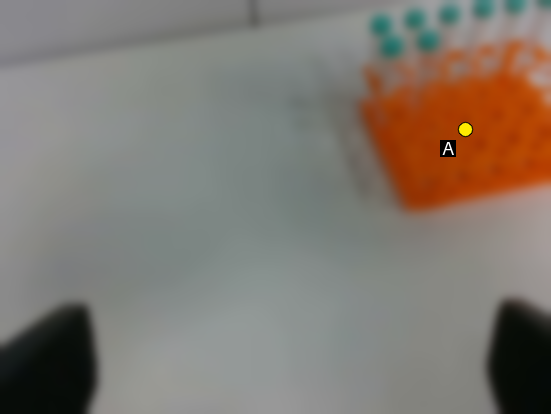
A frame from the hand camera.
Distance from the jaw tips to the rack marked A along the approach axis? About 36.7 centimeters.
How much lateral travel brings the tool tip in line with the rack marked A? Best guess: 16.7 centimeters right.
